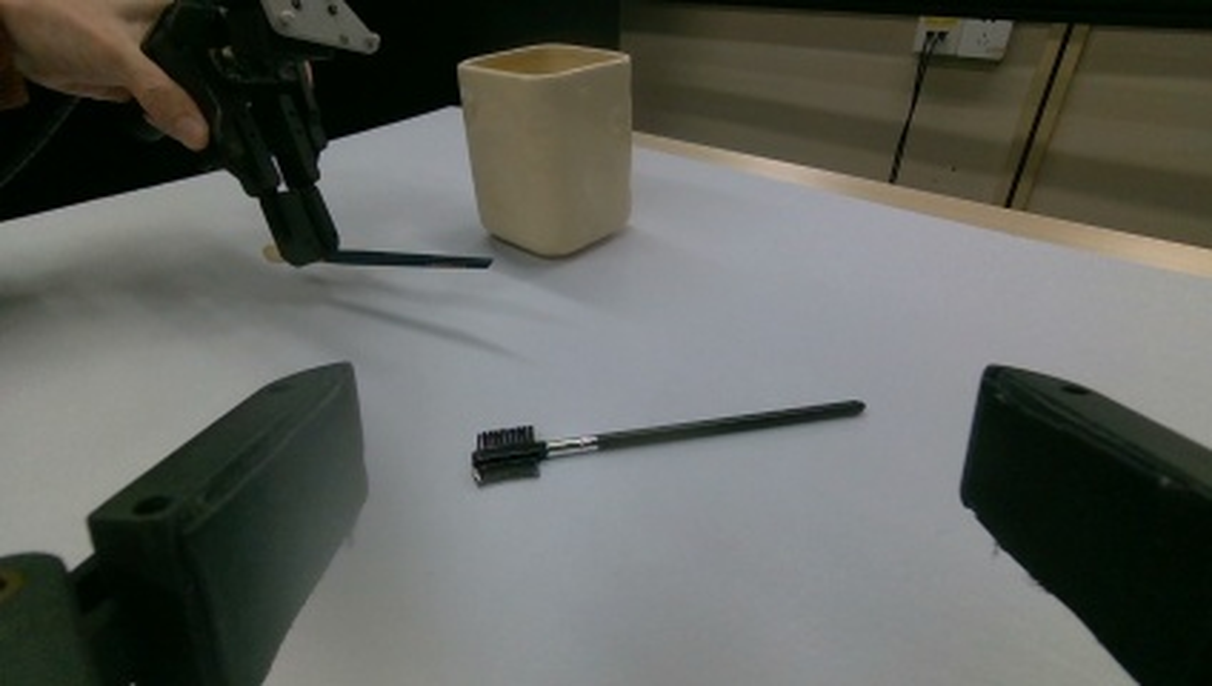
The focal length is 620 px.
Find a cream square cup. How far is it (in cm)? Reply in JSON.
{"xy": [544, 92], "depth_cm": 32.7}
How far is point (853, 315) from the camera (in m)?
0.324
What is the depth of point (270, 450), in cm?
6.4
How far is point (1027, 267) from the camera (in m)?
0.360
